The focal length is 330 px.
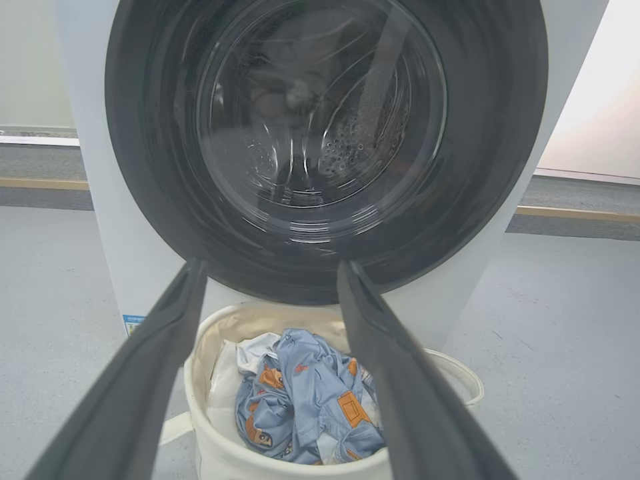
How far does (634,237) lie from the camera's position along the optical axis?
56.75 inches

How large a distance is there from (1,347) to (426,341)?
0.86 metres

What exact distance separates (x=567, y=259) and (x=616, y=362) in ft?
1.62

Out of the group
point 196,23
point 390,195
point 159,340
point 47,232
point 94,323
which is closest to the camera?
point 159,340

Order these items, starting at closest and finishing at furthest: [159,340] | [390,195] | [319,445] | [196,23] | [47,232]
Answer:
[159,340] → [196,23] → [319,445] → [390,195] → [47,232]

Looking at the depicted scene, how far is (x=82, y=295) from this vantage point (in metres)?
0.77

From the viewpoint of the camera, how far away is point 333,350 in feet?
1.76

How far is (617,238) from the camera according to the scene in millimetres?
1430

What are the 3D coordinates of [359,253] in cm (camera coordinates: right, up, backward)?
(5.4, -1.9, -48.1)

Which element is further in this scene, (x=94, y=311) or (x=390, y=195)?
(x=94, y=311)

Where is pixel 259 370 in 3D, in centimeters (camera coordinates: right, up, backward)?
(-8.7, -18.6, -46.9)

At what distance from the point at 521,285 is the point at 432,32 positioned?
3.061 feet

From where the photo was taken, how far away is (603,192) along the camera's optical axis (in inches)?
60.51

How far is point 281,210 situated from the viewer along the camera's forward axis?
0.48 m

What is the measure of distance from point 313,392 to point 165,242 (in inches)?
10.88

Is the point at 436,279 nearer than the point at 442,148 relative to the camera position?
No

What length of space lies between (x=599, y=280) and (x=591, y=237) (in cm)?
34.3

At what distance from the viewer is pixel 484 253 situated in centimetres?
53.7

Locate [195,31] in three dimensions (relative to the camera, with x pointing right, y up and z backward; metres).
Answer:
(-0.131, 0.221, -0.328)

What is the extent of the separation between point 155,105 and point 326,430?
430 mm

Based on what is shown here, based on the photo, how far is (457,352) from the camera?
794mm

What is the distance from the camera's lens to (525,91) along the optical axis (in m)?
0.37

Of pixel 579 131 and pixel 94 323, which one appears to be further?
pixel 579 131
